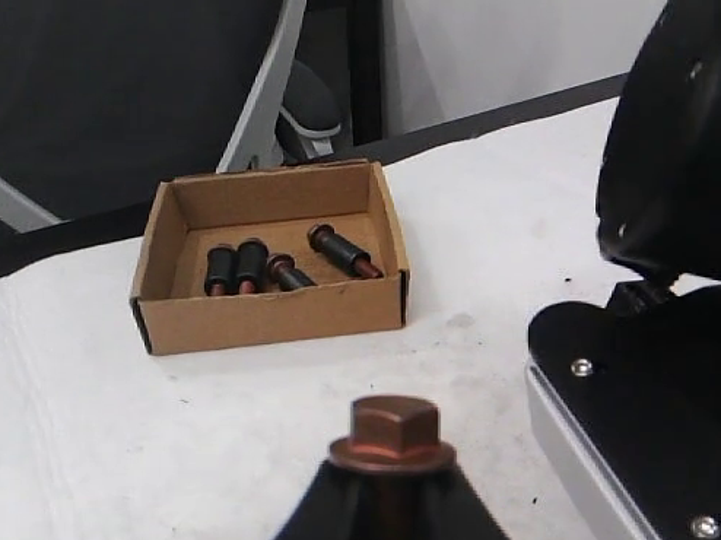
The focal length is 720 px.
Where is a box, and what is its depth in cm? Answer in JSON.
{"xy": [266, 313], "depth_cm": 40.1}
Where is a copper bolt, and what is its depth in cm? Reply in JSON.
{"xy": [394, 432], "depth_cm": 10.9}
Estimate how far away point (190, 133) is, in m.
0.797
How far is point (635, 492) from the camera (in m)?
0.152
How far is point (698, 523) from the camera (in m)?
0.147
